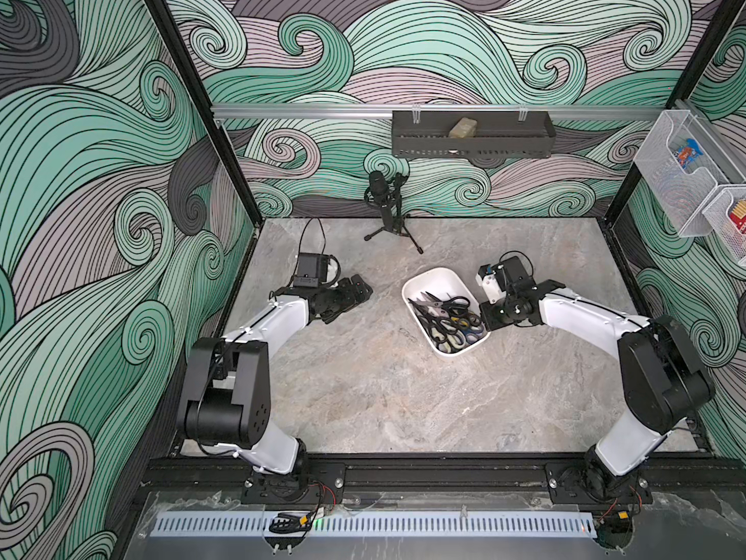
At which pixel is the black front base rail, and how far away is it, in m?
(446, 477), 0.772 m
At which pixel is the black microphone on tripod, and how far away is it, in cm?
(384, 190), 98.2 cm
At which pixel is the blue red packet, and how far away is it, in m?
(690, 149), 0.848 m
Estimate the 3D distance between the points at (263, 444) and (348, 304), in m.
0.34
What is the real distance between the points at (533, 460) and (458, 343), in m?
0.29
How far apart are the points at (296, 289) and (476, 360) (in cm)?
48.4
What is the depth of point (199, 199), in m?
0.96
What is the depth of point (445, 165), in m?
1.13
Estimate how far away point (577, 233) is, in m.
1.20
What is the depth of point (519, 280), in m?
0.75
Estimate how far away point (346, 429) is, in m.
0.82
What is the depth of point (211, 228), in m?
1.02
